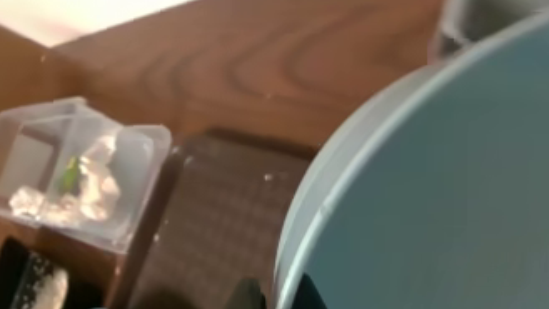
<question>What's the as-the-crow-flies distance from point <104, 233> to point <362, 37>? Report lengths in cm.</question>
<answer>36 centimetres</answer>
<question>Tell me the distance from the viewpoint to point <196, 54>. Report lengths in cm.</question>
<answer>61 centimetres</answer>
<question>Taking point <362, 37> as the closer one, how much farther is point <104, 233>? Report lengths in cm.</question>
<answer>18 centimetres</answer>
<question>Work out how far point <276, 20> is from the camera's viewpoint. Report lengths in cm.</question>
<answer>51 centimetres</answer>
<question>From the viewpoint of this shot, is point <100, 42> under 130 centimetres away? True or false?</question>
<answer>True</answer>
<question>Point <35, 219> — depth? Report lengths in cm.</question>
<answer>62 centimetres</answer>
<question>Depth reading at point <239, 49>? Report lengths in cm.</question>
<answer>54 centimetres</answer>
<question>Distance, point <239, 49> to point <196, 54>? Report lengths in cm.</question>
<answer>9 centimetres</answer>
